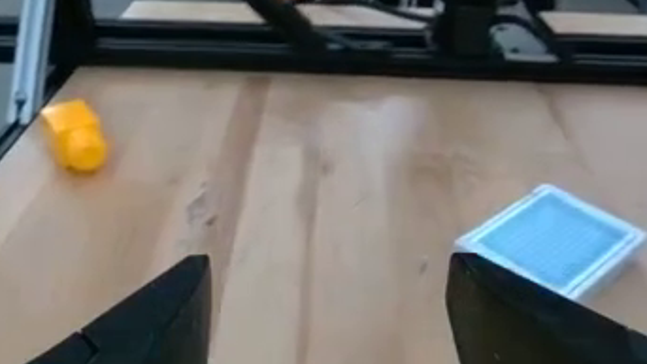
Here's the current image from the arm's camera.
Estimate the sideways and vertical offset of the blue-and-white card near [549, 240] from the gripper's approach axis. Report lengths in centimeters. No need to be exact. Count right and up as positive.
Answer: 14, -10
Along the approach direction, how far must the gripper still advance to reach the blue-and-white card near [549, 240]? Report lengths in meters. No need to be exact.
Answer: 0.21
